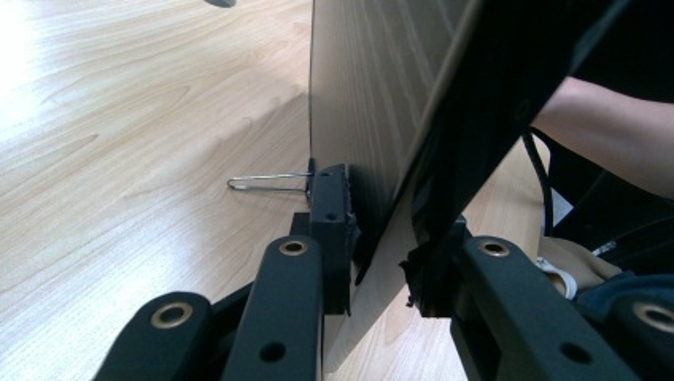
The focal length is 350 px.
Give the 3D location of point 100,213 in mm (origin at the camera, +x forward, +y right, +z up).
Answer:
(239, -164, -17)

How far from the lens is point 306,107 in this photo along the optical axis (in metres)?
0.387

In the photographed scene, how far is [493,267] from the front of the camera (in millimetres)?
68

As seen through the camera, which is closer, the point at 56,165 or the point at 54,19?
the point at 56,165

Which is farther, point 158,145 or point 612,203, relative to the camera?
point 612,203

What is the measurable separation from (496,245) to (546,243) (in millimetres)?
435

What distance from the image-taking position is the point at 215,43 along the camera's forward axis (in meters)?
0.384

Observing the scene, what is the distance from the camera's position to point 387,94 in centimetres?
7.9

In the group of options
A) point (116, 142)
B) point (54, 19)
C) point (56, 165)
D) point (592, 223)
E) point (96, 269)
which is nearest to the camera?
point (96, 269)

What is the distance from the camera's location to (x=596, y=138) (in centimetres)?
32.7

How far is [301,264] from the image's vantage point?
7.0 centimetres

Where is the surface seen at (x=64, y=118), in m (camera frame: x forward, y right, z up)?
(0.266, -0.211, 0.056)

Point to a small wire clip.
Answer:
(264, 181)

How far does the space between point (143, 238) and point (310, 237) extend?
0.208 m

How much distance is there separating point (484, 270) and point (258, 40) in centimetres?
42.2

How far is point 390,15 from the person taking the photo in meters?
0.078

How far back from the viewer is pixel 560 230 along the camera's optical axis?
1.818 ft

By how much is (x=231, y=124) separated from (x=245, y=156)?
3.9cm
